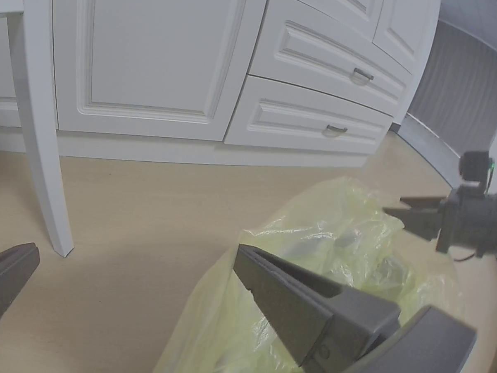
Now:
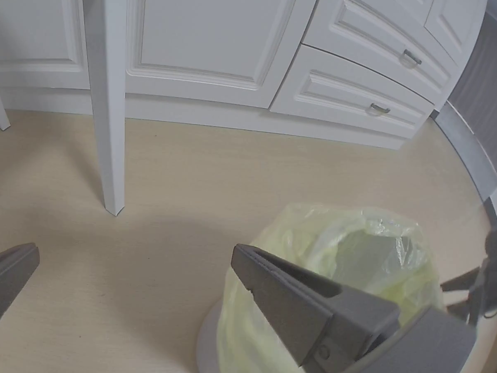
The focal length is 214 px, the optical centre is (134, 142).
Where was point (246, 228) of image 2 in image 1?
[207, 263]
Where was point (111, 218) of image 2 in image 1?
[60, 259]
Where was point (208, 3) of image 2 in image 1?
[153, 41]
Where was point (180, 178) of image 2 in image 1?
[134, 215]
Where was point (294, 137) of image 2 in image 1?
[253, 167]
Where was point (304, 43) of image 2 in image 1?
[251, 73]
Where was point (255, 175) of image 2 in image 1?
[213, 208]
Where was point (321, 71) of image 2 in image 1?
[270, 99]
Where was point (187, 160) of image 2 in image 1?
[142, 197]
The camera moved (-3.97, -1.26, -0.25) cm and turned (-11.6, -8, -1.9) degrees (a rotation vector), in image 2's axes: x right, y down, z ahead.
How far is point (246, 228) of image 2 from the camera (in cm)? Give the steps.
Same point in image 1: (207, 263)
Lens distortion: too large to triangulate
Depth by eye: about 35.9 cm
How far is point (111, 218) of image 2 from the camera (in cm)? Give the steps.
Same point in image 1: (60, 259)
Lens distortion: too large to triangulate
Depth by eye: about 36.7 cm
